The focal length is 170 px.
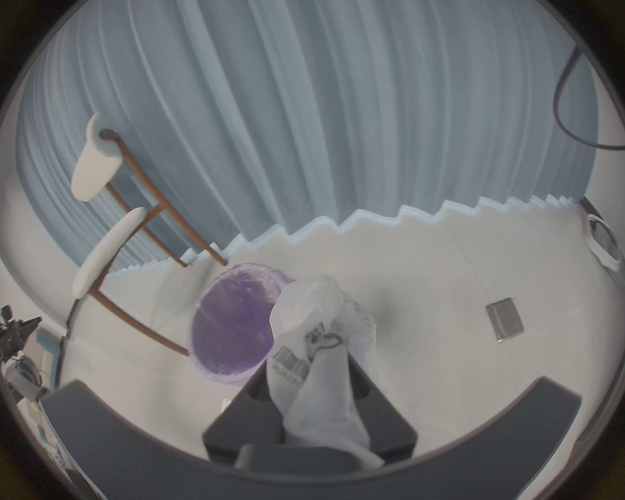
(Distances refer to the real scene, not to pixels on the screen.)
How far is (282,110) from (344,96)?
192 millimetres

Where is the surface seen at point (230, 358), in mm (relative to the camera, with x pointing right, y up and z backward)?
(-144, -193, -249)

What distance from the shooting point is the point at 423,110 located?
0.33 m

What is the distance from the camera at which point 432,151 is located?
0.41 meters

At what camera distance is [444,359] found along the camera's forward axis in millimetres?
296

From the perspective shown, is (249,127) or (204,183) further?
(204,183)

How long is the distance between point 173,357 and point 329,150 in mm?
919

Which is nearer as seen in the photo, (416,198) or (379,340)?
(379,340)

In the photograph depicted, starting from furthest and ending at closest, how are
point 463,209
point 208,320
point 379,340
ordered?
point 463,209 > point 379,340 > point 208,320

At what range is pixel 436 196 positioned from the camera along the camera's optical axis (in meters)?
0.51

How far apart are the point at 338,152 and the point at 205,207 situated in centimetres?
58.6

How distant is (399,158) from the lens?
445mm

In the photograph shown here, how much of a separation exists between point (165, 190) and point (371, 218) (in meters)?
0.86

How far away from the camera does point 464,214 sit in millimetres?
556

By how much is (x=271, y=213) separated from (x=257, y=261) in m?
0.22

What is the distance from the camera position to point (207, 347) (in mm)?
253

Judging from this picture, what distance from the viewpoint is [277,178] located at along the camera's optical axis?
0.54 m

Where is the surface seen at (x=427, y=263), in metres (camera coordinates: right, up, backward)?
(0.380, -0.043, -0.485)

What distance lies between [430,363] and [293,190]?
679mm

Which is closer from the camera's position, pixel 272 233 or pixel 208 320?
pixel 208 320

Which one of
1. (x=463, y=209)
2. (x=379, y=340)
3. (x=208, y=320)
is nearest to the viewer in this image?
(x=208, y=320)

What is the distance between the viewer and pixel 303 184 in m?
0.62

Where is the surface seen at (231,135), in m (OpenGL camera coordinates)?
(-0.282, 0.402, -0.483)
